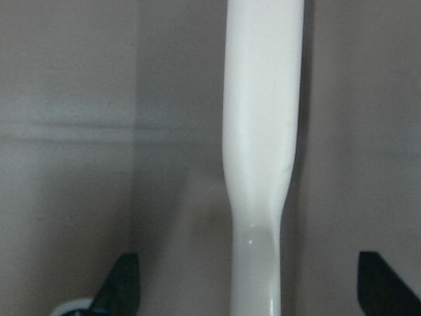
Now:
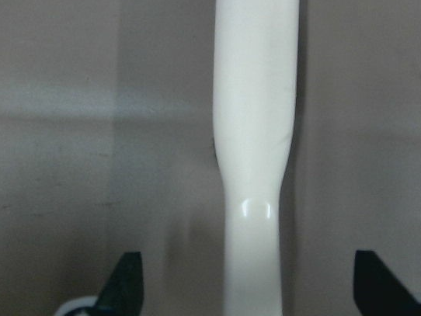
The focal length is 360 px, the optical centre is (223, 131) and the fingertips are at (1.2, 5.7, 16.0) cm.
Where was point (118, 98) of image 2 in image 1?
[137, 121]
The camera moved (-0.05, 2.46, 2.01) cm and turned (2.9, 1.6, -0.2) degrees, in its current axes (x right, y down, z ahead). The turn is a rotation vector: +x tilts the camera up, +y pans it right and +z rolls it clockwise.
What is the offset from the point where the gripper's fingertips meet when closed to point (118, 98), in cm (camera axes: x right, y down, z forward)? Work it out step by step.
Same point in image 1: (137, 121)
Lens distortion: small
Without the rotation = (137, 121) rotated by (-2.9, -1.6, 0.2) degrees = (126, 139)
Parallax in y = 139 - 98 = 41 px
Pixels from centre = 139 - 131 = 8 px
Depth = (focal length · move down - pixels from centre · move ahead) / parallax = (360 · 2.46 - 8 · 2.01) / 41 = (885.6 - 16.08) / 41 = 869.52 / 41 = 21.2 cm
Right of the camera = (x - centre x) · depth / focal length = (118 - 223) · 21.2 / 360 = -6.2 cm
Down from the camera = (y - centre y) · depth / focal length = (98 - 131) · 21.2 / 360 = -1.9 cm
From the fingertips = (right, down, depth) - fingertips = (-6.2, -1.9, 21.2) - (1.2, 5.7, 16.0) = (-7.4, -7.6, 5.2) cm
Between the fingers? no
